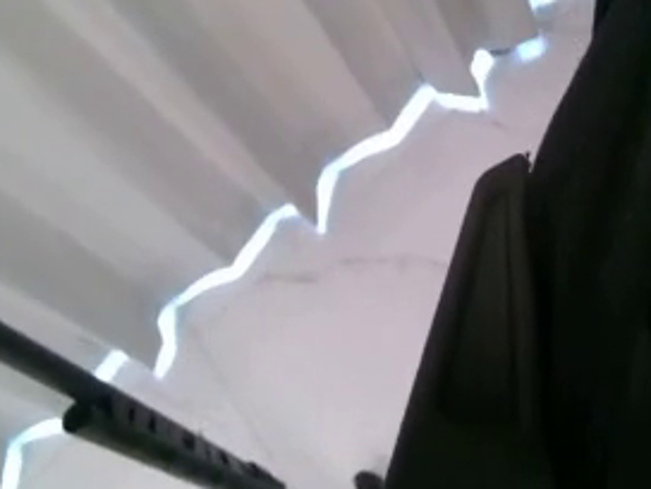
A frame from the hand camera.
viewer distance to the spot at (412,41): 1.5 m
farther object (the spot at (228,56) | the spot at (161,317)): The spot at (161,317)
real distance the spot at (372,389) to the spot at (228,56): 0.6 m
farther from viewpoint the spot at (149,379) vs the spot at (130,32): The spot at (149,379)
distance camera to the spot at (116,269): 1.5 m
the spot at (116,269)–the spot at (130,32) distance: 0.5 m
depth at the spot at (372,389): 1.3 m
